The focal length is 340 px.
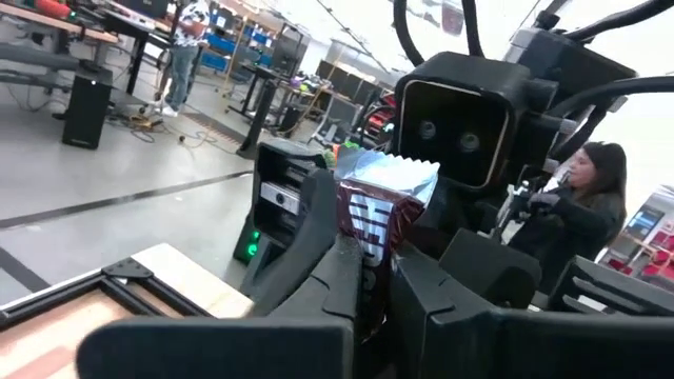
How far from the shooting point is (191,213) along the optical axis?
8.867 ft

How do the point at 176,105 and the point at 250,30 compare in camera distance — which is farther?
the point at 250,30

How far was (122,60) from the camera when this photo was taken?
13.941 feet

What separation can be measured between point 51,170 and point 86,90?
0.744 m

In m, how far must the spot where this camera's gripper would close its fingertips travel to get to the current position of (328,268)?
0.034

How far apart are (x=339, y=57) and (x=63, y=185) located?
4190mm

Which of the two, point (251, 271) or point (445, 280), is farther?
point (251, 271)

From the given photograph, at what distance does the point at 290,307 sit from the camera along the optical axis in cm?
6.2

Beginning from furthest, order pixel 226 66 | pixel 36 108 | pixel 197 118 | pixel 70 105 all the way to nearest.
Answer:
pixel 226 66 > pixel 197 118 > pixel 36 108 > pixel 70 105

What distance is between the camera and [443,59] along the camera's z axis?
0.156 meters

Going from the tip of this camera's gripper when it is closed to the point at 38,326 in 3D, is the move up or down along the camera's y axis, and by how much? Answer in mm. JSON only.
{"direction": "down", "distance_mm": 171}

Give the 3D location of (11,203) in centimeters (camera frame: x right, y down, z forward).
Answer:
(-189.1, 6.5, 194.4)

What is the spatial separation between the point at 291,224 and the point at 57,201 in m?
2.622

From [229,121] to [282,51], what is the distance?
1.398 meters

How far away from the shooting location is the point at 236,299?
69.8cm

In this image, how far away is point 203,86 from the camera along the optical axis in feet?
19.978

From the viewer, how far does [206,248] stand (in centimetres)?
235.9

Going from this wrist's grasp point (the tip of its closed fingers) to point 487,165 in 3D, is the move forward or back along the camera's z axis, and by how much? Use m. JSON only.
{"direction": "forward", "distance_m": 0.035}

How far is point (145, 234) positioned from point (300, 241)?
8.023ft

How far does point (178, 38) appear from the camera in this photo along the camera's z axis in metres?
4.041

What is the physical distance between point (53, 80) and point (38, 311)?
379.9cm

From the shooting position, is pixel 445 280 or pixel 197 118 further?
pixel 197 118

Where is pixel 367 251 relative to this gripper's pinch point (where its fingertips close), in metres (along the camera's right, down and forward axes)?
(-0.002, -0.002, -0.013)

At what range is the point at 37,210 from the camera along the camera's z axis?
6.526ft

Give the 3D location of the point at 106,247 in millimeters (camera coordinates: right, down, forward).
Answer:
(-1344, 321, 1953)

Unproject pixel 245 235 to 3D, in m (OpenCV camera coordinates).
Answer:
(-0.620, 0.285, 2.267)

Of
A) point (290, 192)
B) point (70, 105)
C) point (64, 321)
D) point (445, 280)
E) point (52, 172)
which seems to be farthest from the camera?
point (70, 105)
